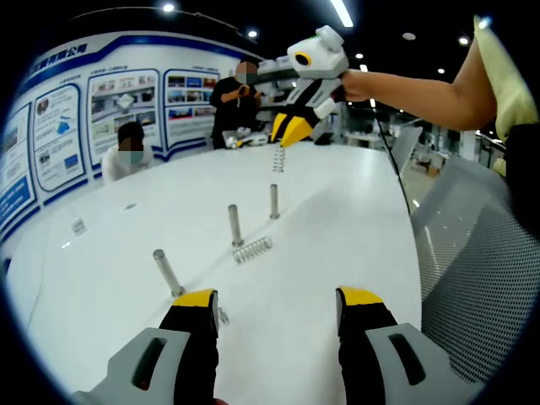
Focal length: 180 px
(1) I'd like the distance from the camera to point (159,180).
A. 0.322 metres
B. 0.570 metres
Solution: B.
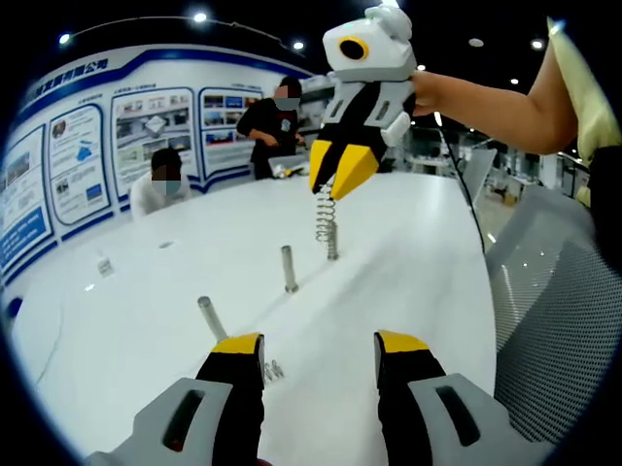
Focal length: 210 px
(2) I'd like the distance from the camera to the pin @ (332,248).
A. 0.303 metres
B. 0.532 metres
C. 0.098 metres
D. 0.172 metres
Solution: A.
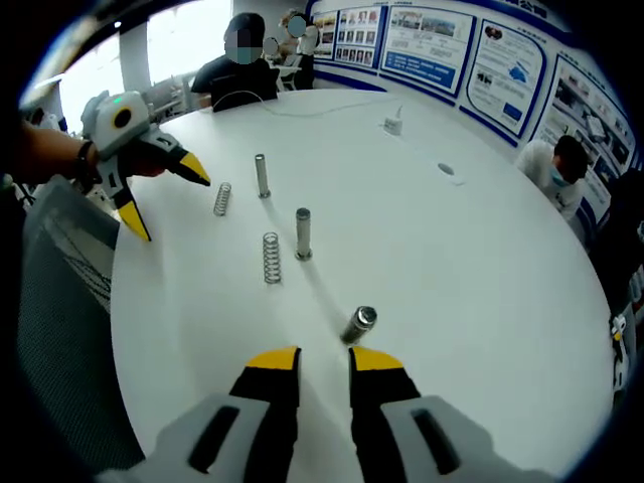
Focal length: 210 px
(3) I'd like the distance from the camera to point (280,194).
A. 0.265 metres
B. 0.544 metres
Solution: A.
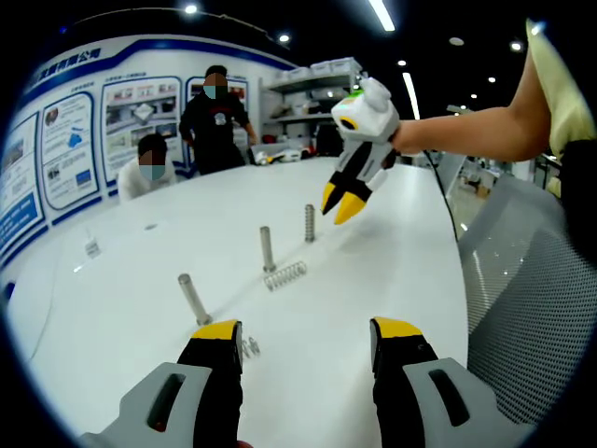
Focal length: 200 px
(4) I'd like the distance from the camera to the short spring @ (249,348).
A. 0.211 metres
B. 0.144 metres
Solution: B.
